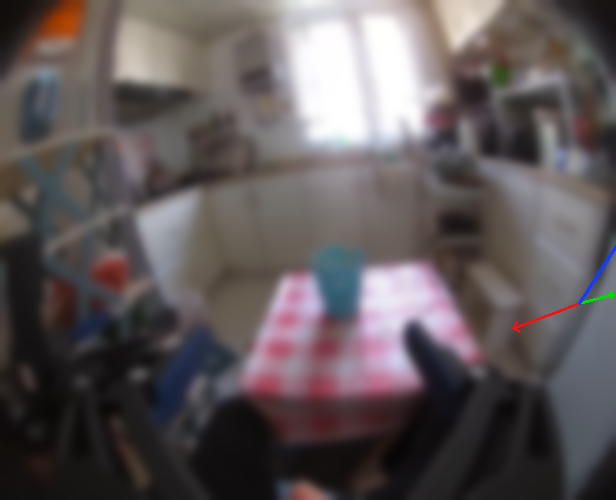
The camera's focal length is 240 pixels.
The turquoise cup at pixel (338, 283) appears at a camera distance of 55 cm.
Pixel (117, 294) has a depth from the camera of 33 cm.
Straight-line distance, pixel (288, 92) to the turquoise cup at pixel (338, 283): 185 cm.
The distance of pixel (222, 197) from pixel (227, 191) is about 6 cm.
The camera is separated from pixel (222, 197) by 161 cm.
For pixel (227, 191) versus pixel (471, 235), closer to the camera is pixel (471, 235).
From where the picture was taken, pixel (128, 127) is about 127 cm away.
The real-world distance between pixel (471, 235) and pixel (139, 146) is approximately 249 cm.
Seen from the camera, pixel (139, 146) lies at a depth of 145 cm.
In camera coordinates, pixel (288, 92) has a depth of 166 cm.
